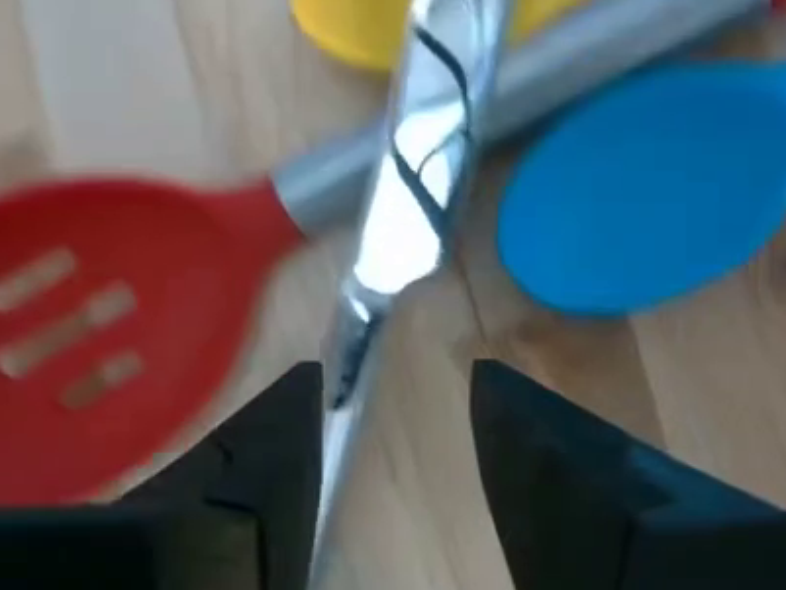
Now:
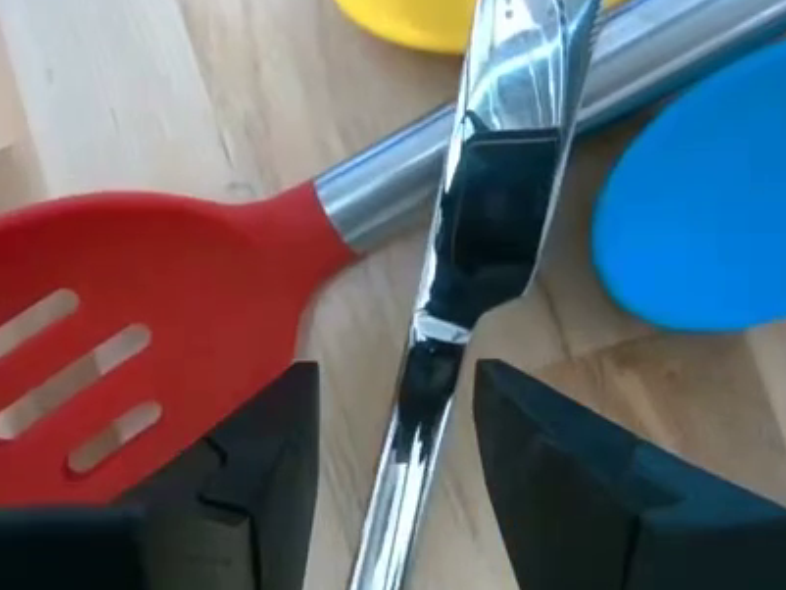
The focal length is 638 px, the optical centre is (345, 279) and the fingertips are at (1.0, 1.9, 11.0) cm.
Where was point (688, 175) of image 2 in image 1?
[577, 179]
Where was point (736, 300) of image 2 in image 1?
[617, 283]
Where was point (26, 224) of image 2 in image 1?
[32, 198]
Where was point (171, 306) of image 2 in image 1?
[152, 274]
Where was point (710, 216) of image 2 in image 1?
[594, 214]
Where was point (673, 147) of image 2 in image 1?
[564, 156]
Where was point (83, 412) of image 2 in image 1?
[75, 359]
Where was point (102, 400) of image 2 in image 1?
[92, 350]
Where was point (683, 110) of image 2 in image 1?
[572, 126]
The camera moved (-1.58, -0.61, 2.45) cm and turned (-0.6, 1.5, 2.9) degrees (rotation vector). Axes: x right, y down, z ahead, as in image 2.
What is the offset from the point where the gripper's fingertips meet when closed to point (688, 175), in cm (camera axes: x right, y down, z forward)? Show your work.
Match in image 1: (577, 179)
Lens distortion: small
With the camera's turn undone = (577, 179) rotated by (0.6, -1.5, -2.9) degrees = (553, 162)
Parallax in x = 553 − 688 = -135 px
Pixels from centre = 553 − 345 = 208 px
Depth = (focal length × move right − pixels from centre × move ahead) / parallax = (638 × (-1.58) − 208 × 2.45) / (-135) = (-1008.04 − 509.6) / (-135) = -1517.64 / (-135) = 11.2 cm
Right of the camera = (x − centre x) × depth / focal length = (688 − 345) × 11.2 / 638 = 6.0 cm
Down from the camera = (y − centre y) × depth / focal length = (175 − 279) × 11.2 / 638 = -1.8 cm
From the fingertips = (right, down, depth) − fingertips = (6.0, -1.8, 11.2) − (1.0, 1.9, 11.0) = (5.0, -3.7, 0.2) cm
Is that point where the fingertips would close? no
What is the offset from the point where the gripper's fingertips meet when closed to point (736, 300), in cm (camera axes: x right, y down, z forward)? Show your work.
Match in image 1: (617, 283)
Lens distortion: small
With the camera's turn undone = (617, 283) rotated by (0.6, -1.5, -2.9) degrees = (597, 263)
Parallax in x = 597 − 736 = -139 px
Pixels from centre = 597 − 345 = 252 px
Depth = (focal length × move right − pixels from centre × move ahead) / parallax = (638 × (-1.58) − 252 × 2.45) / (-139) = (-1008.04 − 617.4) / (-139) = -1625.44 / (-139) = 11.7 cm
Right of the camera = (x − centre x) × depth / focal length = (736 − 345) × 11.7 / 638 = 7.2 cm
Down from the camera = (y − centre y) × depth / focal length = (300 − 279) × 11.7 / 638 = 0.4 cm
From the fingertips = (right, down, depth) − fingertips = (7.2, 0.4, 11.7) − (1.0, 1.9, 11.0) = (6.2, -1.5, 0.7) cm
Is that point where the fingertips would close? no
